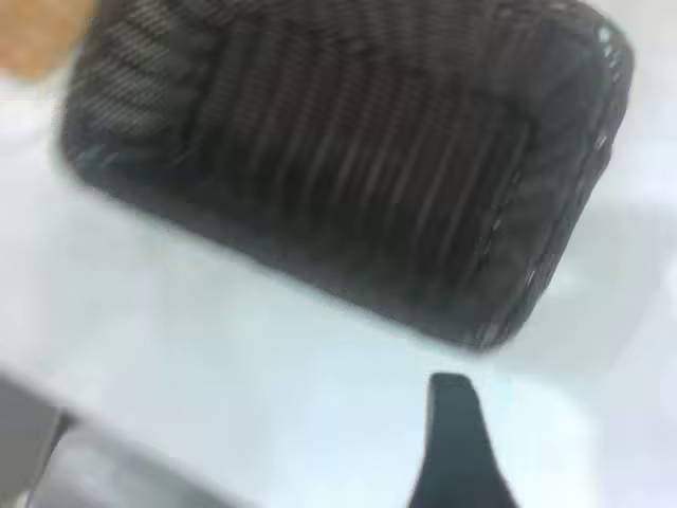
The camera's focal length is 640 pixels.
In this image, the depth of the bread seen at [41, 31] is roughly 0.496 m.
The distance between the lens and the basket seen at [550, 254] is 0.324 m.
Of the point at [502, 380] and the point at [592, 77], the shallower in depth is the point at [592, 77].
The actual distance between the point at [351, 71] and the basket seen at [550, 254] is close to 0.205 m.
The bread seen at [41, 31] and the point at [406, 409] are 0.394 m apart.
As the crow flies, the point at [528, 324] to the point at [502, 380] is 0.042 m.
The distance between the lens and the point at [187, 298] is 0.492 m.
